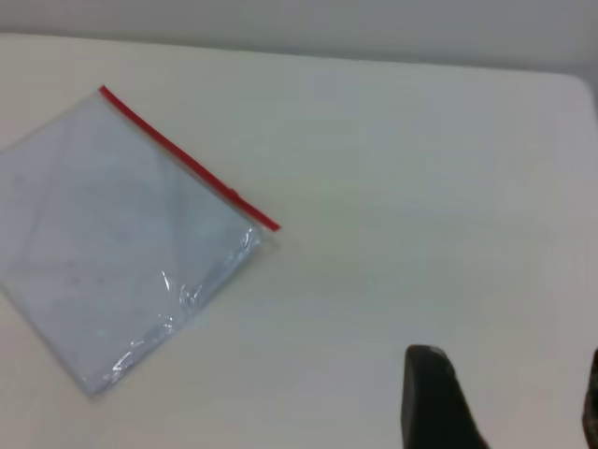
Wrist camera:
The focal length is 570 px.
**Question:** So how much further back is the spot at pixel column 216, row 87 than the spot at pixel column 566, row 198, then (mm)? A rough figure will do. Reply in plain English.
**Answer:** The offset in depth of the spot at pixel column 216, row 87 relative to the spot at pixel column 566, row 198 is 99mm.

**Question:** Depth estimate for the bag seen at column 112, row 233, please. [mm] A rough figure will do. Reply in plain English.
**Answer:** Along the camera's viewing axis, the bag seen at column 112, row 233 is 592mm out.

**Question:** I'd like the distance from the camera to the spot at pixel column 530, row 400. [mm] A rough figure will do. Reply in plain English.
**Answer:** From where the picture was taken, the spot at pixel column 530, row 400 is about 493mm away.

